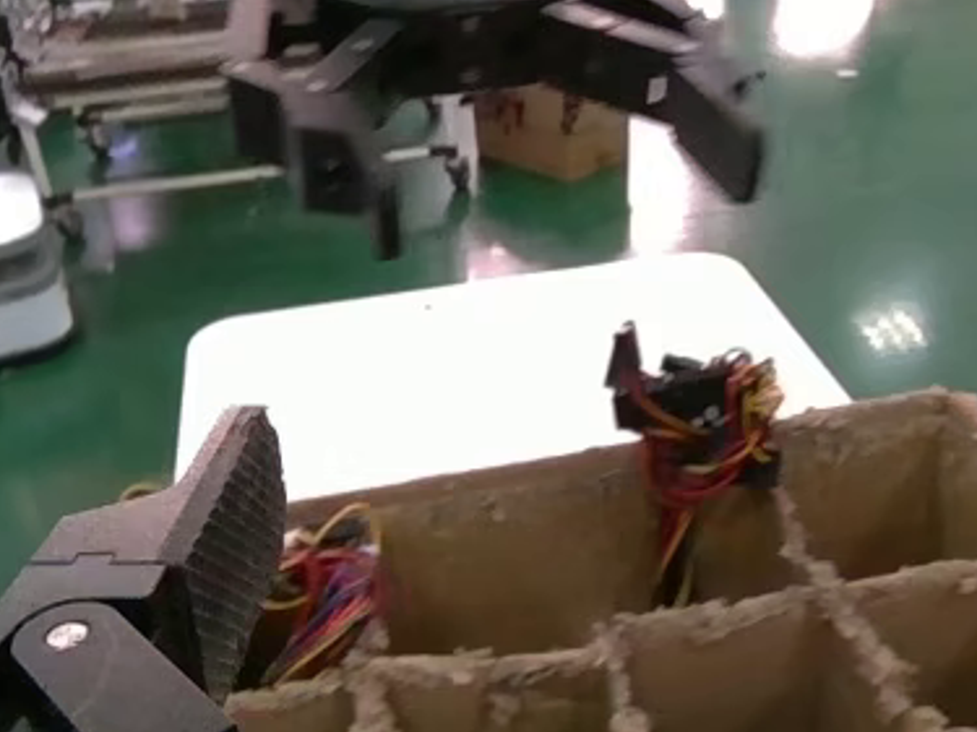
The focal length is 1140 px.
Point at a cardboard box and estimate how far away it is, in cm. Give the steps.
Position in the image: (553, 136)
Endpoints: (474, 112), (627, 155)
Size in the image = √((627 - 474)² + (155 - 112)²) = 159 px
Physical size ≈ 48.9 cm
Depth = focal length × physical size / size in the image = 1140 × 48.9 / 159 = 350.6 cm
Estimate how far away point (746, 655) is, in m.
0.452
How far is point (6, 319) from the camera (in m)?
2.431
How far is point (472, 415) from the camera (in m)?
1.017
